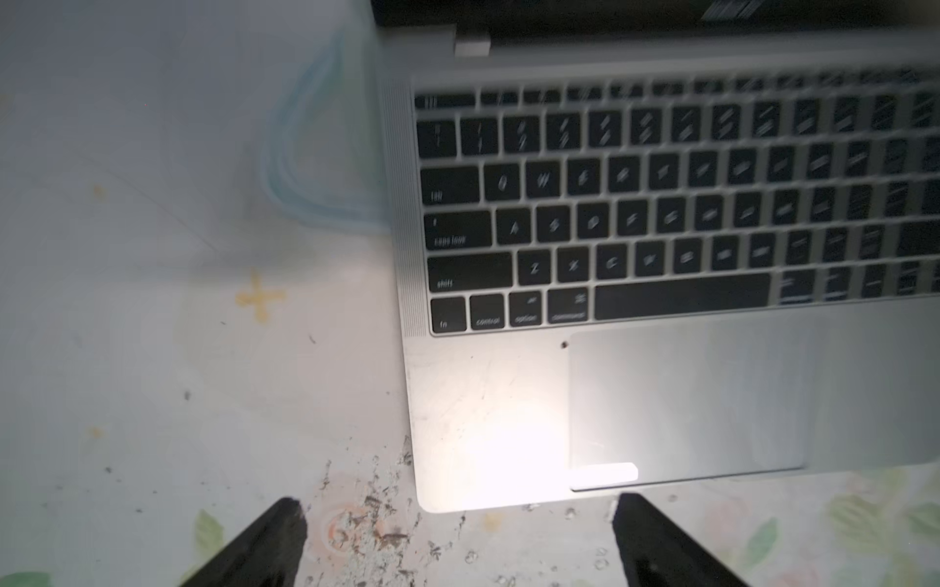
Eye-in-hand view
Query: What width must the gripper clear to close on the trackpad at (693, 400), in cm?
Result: Around 9.0 cm, I'd say.
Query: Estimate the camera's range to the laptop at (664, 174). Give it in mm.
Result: It's 155 mm away.
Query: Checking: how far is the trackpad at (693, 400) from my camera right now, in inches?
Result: Maybe 7.1 in.
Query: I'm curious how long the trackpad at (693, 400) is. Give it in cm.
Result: Maybe 13.7 cm.
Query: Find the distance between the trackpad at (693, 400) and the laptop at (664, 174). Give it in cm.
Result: 11.3 cm
